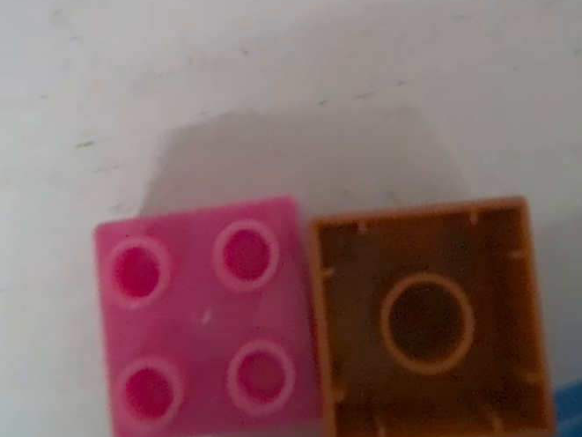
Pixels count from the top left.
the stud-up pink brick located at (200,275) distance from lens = 9.1 centimetres
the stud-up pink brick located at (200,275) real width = 3.1 centimetres
